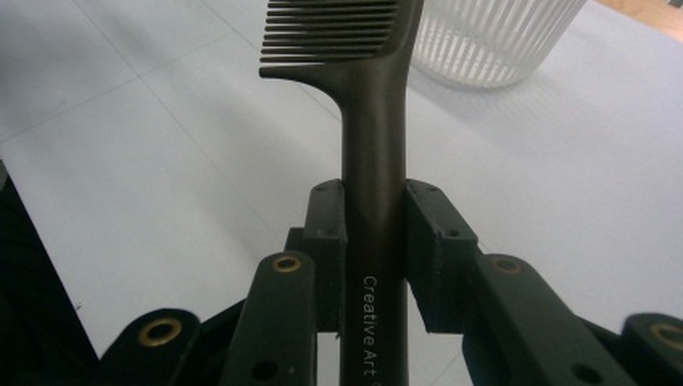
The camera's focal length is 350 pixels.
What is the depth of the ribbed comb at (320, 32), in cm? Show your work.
Actual size ≈ 3.2 cm
Edges: (266, 32), (389, 32)
Size in the image = 389 - 266 = 123 px
Distance = focal length * actual size / size in the image = 350 * 3.2 / 123 = 9.1 cm
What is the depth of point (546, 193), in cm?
23.5
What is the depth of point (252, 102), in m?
0.272
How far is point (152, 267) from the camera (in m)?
0.204
